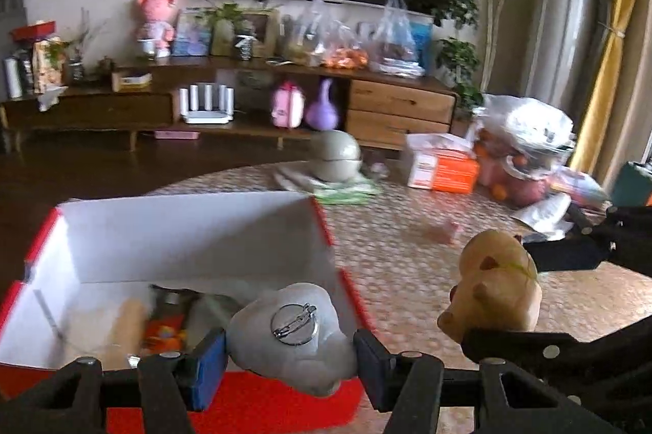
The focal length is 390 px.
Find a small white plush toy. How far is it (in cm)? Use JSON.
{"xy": [287, 336], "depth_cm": 14.1}
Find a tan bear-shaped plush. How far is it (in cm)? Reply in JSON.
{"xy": [497, 292], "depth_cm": 15.1}
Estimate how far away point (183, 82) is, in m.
1.79
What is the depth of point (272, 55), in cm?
181.3
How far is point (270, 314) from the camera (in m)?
0.15
